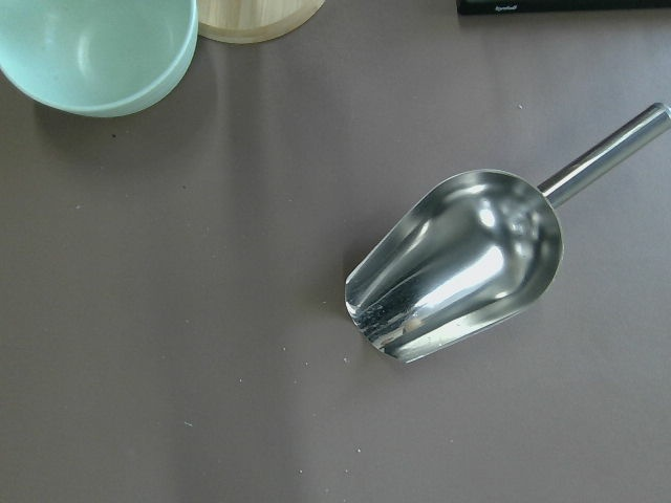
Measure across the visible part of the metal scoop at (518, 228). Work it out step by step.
Physical size ≈ 8.5 cm
Endpoints: (489, 169), (547, 286)
Apparent size = sqrt((547 - 489)^2 + (286 - 169)^2) = 131 px
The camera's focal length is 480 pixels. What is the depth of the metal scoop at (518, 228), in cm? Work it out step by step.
Distance from the camera = focal length * physical size / apparent size = 480 * 8.5 / 131 = 31.1 cm
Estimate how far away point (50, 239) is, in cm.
35.0
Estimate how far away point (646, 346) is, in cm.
34.4
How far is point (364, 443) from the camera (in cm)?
33.9
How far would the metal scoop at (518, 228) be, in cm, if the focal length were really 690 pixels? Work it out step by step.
Distance from the camera = focal length * physical size / apparent size = 690 * 8.5 / 131 = 44.8 cm
